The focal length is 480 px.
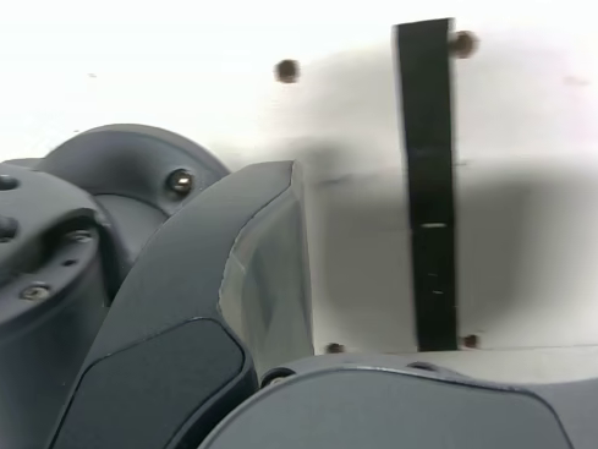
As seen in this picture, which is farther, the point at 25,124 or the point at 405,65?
the point at 25,124

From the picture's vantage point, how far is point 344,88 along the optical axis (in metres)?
0.179

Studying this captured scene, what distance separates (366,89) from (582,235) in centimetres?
10.9

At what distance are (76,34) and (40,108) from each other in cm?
3.6

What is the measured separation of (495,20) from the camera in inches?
6.44

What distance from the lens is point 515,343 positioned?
8.87 inches

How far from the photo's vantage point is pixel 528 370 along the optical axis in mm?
232

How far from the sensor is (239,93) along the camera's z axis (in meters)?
0.183

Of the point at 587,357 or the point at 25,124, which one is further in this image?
the point at 587,357

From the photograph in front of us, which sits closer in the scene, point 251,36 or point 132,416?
point 132,416

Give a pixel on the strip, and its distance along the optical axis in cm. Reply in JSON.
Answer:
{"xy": [429, 186], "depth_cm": 19.4}

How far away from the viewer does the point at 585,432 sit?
0.053 metres

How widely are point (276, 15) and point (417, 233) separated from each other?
0.341 ft

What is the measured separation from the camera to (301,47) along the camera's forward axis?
173 millimetres

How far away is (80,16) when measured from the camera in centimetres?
17.5

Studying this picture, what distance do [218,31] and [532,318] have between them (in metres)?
0.183

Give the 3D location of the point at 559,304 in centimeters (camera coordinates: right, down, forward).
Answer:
(11.6, 3.5, 21.3)

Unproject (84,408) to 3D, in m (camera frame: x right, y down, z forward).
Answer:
(-0.029, 0.025, 0.064)
